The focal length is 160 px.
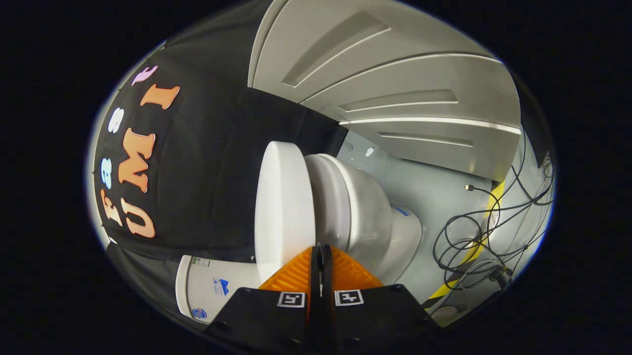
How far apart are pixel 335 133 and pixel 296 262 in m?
1.09

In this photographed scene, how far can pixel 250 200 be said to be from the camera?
1.03m

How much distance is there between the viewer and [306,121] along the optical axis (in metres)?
0.95

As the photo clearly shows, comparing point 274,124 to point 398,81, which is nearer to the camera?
point 398,81

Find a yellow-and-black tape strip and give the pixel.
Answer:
(469, 256)

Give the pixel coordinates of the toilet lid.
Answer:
[284,207]

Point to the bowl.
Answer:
(355, 202)

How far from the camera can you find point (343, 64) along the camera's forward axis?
0.13 m

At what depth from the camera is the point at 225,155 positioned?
816 millimetres

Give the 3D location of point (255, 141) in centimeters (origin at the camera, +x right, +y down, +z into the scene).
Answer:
(-38.6, -28.7, 87.0)

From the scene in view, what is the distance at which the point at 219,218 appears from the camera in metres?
0.96

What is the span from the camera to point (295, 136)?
97.2cm

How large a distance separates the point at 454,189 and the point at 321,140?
0.90 meters

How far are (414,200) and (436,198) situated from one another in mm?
73

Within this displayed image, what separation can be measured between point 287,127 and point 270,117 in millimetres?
128

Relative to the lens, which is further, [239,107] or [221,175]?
[221,175]

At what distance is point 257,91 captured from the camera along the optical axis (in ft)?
2.38

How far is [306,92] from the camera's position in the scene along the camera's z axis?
0.849ft

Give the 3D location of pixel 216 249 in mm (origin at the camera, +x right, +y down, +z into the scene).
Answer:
(-890, 642, 1057)

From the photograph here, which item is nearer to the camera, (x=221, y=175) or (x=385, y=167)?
(x=385, y=167)
